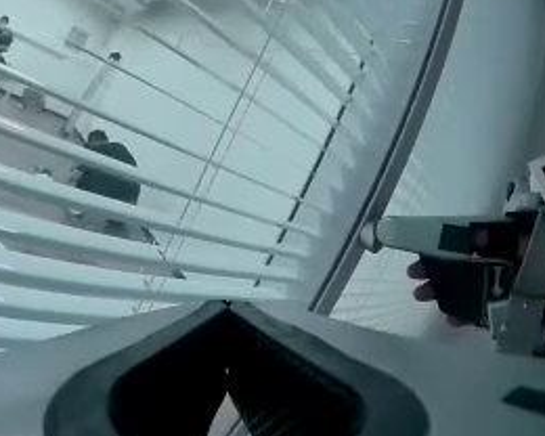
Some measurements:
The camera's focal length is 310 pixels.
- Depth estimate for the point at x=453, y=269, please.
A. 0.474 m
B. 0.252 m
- B.
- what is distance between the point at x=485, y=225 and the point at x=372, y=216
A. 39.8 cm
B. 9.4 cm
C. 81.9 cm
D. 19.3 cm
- B.
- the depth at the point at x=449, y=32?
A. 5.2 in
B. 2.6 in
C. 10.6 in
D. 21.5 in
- C.
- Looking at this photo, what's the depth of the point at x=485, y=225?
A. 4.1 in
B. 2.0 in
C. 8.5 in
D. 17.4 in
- C.
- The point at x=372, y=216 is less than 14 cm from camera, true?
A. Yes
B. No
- B.
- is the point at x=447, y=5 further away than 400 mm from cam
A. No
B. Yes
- A.
